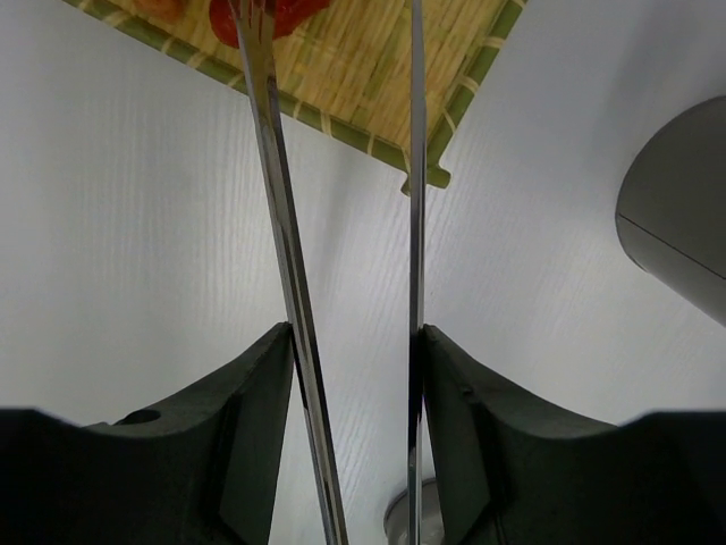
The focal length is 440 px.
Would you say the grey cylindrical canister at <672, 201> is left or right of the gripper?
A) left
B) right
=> B)
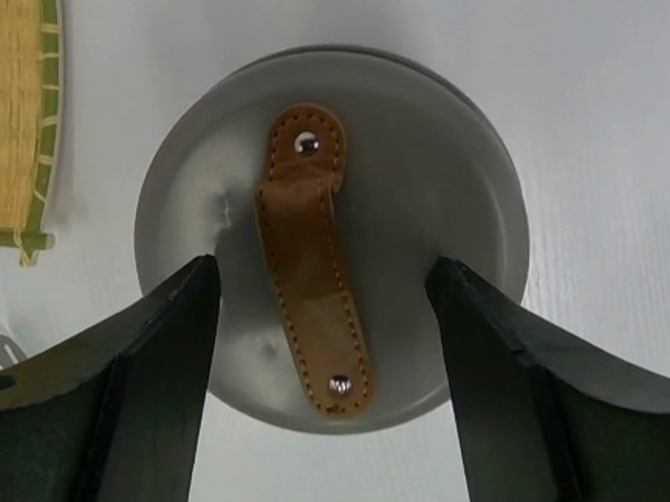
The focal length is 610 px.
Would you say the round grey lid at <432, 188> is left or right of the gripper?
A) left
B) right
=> B)
